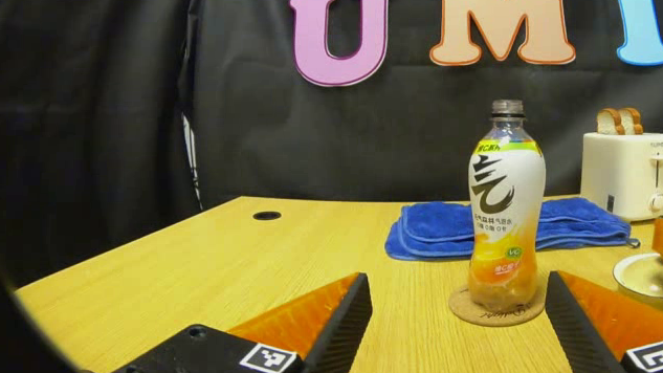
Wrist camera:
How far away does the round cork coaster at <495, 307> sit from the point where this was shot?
roughly 24.8 centimetres
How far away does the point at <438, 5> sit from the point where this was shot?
roughly 61.8 centimetres
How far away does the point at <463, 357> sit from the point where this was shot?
roughly 20.7 centimetres
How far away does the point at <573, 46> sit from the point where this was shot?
roughly 55.2 centimetres
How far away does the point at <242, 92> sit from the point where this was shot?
roughly 76.3 centimetres
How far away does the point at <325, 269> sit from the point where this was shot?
roughly 39.4 centimetres
